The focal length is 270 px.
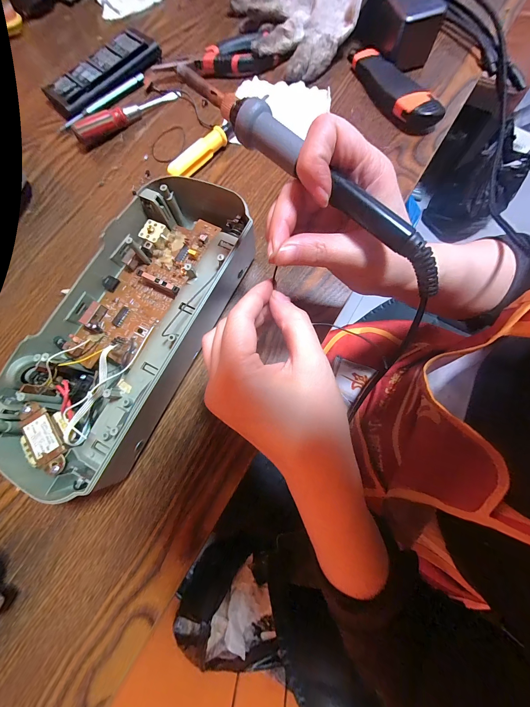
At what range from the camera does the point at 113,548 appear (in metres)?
0.218

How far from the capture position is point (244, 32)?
13.95 inches

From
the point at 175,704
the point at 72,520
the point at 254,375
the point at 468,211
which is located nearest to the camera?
the point at 254,375

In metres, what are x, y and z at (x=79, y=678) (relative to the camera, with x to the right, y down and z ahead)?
(-0.136, 0.239, 0.196)

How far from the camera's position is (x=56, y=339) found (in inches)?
9.27

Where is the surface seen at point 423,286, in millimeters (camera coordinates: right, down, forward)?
(84, -35, 140)

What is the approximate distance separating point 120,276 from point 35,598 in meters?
0.276

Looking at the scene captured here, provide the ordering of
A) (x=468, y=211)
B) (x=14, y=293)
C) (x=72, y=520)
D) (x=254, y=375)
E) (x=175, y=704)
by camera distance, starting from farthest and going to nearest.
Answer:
(x=468, y=211) > (x=175, y=704) > (x=14, y=293) > (x=72, y=520) > (x=254, y=375)

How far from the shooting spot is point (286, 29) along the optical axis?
0.336 meters

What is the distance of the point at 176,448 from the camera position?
23.7cm

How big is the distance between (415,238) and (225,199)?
0.185m

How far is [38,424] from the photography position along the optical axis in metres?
0.205

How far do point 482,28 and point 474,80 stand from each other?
0.071 meters

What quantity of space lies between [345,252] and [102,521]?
0.918 ft

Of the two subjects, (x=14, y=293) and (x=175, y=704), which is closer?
(x=14, y=293)

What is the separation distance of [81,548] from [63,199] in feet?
1.206

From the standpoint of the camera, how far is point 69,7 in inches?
15.89

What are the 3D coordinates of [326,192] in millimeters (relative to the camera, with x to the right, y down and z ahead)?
(32, -83, 137)

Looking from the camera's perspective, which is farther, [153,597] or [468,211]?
[468,211]

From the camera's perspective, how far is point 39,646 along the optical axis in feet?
0.656

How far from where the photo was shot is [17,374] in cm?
21.0

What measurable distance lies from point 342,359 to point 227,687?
94.6 cm

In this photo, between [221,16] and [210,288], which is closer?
[210,288]
